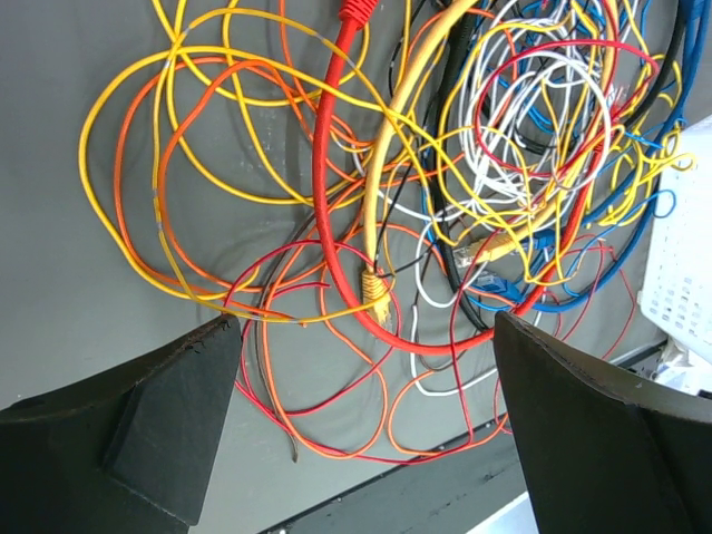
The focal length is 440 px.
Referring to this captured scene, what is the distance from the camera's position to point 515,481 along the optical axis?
1.368 feet

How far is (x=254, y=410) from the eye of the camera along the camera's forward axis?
0.731ft

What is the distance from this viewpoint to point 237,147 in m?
0.175

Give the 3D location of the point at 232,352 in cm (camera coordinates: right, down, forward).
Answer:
(-4.0, 2.8, 14.1)

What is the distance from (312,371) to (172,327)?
0.081 metres

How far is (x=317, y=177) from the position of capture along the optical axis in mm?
183

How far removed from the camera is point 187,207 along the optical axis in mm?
172

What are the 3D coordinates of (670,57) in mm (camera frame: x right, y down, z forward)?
(242, -161, 328)

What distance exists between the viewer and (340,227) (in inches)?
8.49

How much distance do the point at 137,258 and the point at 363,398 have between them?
158 millimetres

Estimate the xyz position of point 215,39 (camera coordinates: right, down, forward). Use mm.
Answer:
(-51, -83, 158)

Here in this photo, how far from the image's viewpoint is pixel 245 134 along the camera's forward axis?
175mm

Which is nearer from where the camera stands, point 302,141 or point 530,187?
point 302,141

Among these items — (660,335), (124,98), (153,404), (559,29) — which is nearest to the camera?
(153,404)

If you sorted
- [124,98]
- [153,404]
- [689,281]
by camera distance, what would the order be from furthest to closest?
[689,281] > [124,98] > [153,404]

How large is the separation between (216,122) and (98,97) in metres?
0.039

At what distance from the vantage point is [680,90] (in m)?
0.352

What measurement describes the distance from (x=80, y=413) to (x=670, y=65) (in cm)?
42.6

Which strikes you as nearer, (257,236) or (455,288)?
(257,236)

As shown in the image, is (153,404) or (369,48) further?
(369,48)

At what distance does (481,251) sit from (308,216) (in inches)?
4.64

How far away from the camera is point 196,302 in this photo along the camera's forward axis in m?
0.186

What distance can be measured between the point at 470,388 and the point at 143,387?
286mm
